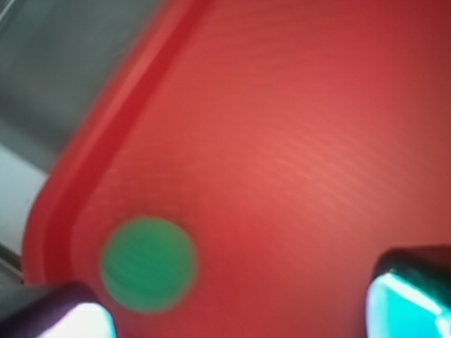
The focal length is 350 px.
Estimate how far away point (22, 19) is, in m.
0.188
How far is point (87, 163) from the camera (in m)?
0.170
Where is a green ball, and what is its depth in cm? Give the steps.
Location: (149, 254)
Endpoints: (101, 264), (195, 264)
Size in pixels = 195 - 101 = 94 px
Real size ≈ 4.8 cm
Depth = focal length · real size / size in pixels = 350 · 4.8 / 94 = 17.9 cm
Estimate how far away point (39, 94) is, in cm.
18.4
